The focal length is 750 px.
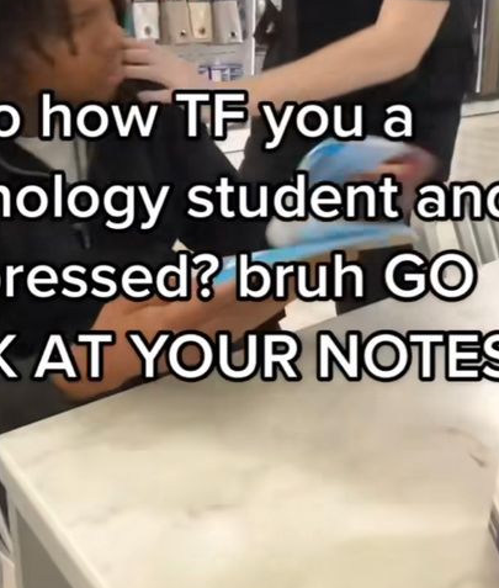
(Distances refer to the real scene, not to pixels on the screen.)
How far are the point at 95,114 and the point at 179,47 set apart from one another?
0.57 ft

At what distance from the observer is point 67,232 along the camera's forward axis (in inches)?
29.4

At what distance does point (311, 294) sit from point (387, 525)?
0.20m

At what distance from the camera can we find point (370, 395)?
0.58 m

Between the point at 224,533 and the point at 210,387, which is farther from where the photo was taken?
the point at 210,387

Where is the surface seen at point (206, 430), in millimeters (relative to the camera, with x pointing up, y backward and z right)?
(-95, -532, -31)

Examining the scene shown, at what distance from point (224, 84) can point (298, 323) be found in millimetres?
1029

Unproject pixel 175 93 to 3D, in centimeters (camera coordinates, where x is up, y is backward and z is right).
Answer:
(17, -64, -6)

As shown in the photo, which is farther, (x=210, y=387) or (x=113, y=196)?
(x=113, y=196)

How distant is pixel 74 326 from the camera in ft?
2.50

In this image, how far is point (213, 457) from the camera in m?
0.51

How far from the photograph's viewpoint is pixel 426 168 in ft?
2.19

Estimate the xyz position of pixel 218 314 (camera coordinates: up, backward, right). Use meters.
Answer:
(-0.02, -0.57, -0.02)

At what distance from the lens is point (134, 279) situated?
0.63 meters

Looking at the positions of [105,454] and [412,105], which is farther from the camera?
[412,105]

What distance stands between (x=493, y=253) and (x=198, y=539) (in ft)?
2.44

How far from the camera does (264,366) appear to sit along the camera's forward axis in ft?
1.97

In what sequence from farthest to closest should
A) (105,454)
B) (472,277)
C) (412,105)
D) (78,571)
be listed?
(472,277) > (412,105) > (105,454) > (78,571)

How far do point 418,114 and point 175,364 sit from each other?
297mm

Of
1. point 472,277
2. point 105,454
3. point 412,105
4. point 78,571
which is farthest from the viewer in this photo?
point 472,277

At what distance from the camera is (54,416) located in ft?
1.80

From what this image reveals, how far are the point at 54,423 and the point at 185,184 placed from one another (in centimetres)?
41

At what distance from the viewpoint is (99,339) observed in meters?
0.55
